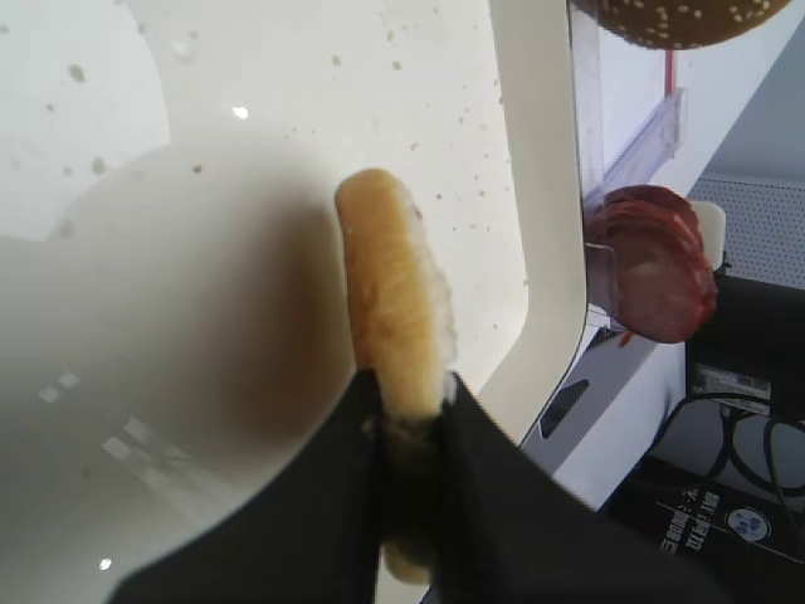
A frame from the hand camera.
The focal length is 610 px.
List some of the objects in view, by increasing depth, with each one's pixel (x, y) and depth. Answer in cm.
- sesame burger bun: [399, 301], 10.2 cm
- white tray: [172, 316], 13.5 cm
- red sliced sausage: [667, 290], 26.2 cm
- clear plastic holder: [654, 144], 36.9 cm

